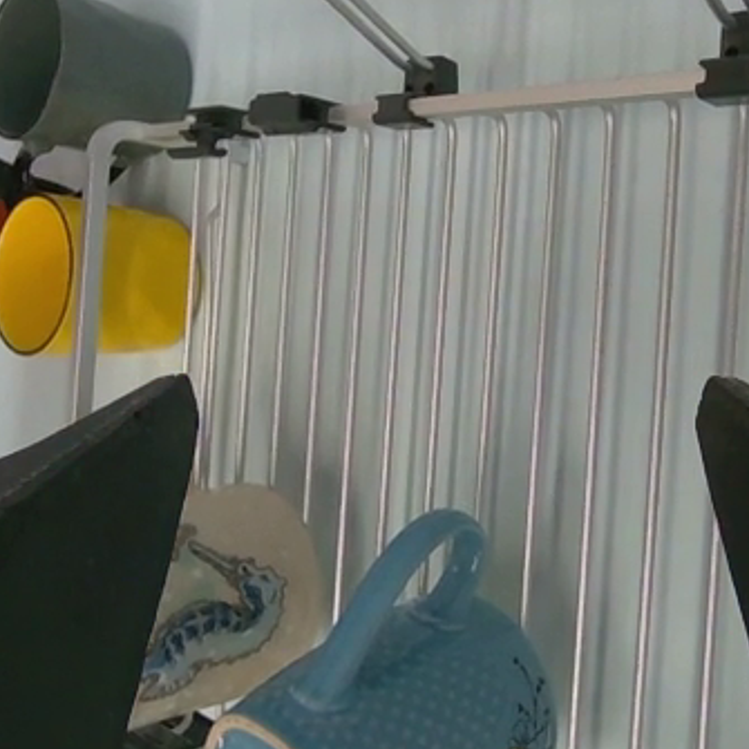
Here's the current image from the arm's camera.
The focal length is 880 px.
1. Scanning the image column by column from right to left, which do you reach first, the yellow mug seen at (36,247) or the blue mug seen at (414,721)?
the blue mug
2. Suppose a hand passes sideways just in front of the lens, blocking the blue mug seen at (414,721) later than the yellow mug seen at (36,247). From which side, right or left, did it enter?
left
